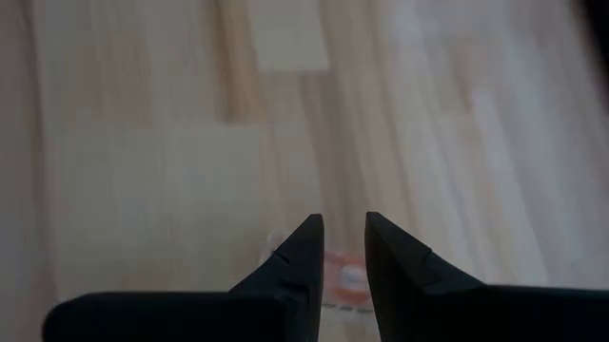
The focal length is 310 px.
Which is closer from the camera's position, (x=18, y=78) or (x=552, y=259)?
(x=18, y=78)

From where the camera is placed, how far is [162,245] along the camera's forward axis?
130mm

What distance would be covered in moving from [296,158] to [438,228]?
0.092 meters

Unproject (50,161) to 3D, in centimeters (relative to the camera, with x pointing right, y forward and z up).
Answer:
(-10.3, 12.3, 0.5)

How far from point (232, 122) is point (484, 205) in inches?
6.24

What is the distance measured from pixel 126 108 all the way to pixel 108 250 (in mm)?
61

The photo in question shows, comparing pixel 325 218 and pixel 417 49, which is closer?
pixel 325 218

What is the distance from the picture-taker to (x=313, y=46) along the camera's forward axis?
0.173 metres

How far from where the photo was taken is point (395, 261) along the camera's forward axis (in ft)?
0.230

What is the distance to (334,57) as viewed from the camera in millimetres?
176

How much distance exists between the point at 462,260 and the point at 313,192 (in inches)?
3.88

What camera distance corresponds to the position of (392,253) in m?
0.073

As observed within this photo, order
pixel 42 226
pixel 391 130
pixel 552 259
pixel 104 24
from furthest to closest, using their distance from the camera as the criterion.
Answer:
pixel 552 259
pixel 391 130
pixel 104 24
pixel 42 226

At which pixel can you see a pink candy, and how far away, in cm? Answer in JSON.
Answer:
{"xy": [344, 275], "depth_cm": 15.3}

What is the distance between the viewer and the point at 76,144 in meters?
0.127

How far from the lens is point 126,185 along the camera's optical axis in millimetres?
130

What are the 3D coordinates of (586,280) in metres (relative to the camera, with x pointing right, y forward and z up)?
(0.188, 0.207, -0.073)

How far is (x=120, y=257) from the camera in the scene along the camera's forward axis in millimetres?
124
